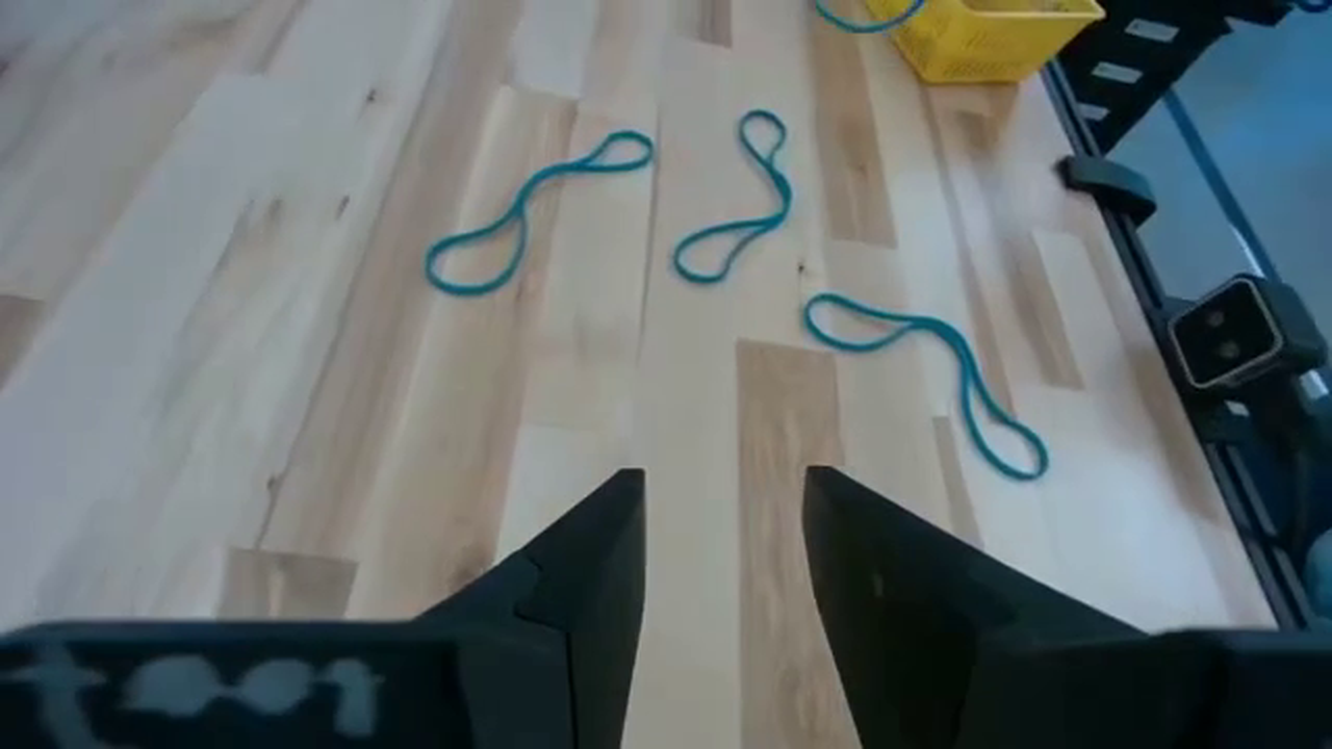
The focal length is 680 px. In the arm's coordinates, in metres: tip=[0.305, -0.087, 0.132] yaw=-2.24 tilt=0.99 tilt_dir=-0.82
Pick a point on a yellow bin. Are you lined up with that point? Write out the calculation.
Yellow bin: at (983, 40)
Spot straight below the gripper: (609, 683)
Gap right in the picture: about 0.204 m
Gap up in the picture: about 0.366 m
Picture right, in the arm's axes = (cos(yaw), sin(yaw)) = (cos(-2.24), sin(-2.24)) = (-0.620, -0.784)
Picture up, in the arm's axes = (-sin(yaw), cos(yaw)) = (0.784, -0.620)
Move = gap right * picture right + gap up * picture up = 0.204 * (-0.620, -0.784) + 0.366 * (0.784, -0.620) = (0.160, -0.387) m
Target = tip + move = (0.305, -0.087) + (0.160, -0.387) = (0.465, -0.474) m
Length of the move = sqrt(0.160^2 + (-0.387)^2) = 0.419 m
Lined up (within 0.02 m)? 0.419 >= 0.02, so no
